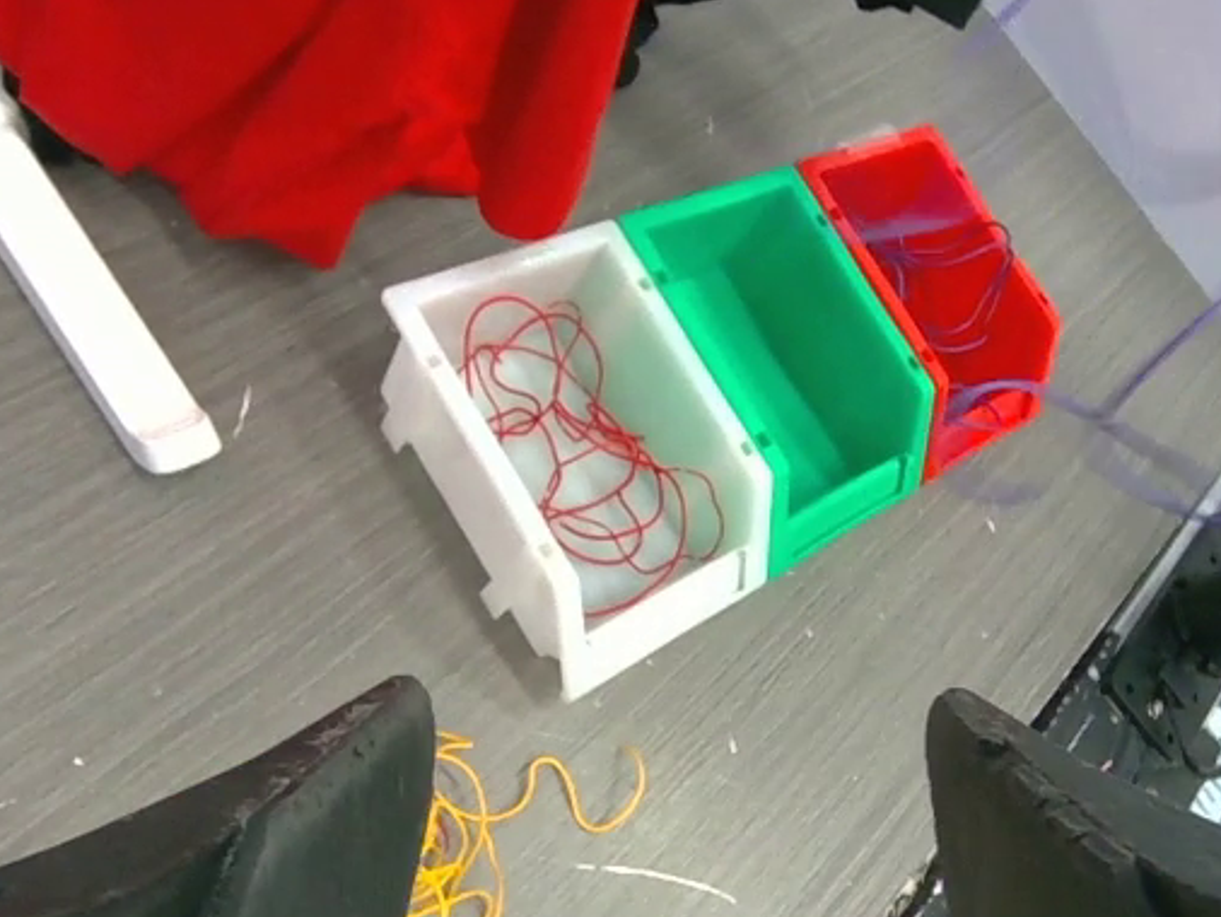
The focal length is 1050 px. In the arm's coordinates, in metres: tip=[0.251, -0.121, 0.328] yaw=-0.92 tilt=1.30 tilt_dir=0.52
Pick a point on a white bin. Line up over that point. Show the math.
White bin: pixel (582, 266)
Where the gripper would land: (355, 894)
Offset right in the picture ~ 0.060 m
Offset up in the picture ~ 0.275 m
Picture right, in the arm's axes = (cos(yaw), sin(yaw)) = (cos(-0.92), sin(-0.92)) = (0.606, -0.796)
Picture up, in the arm's axes = (-sin(yaw), cos(yaw)) = (0.796, 0.606)
Move = offset right * picture right + offset up * picture up = 0.060 * (0.606, -0.796) + 0.275 * (0.796, 0.606) = (0.255, 0.119) m
Target = tip + move = (0.251, -0.121) + (0.255, 0.119) = (0.506, -0.002) m
Length of the move = sqrt(0.255**2 + 0.119**2) = 0.281 m
Lined up already (within 0.02 m)? 0.281 >= 0.02, so no
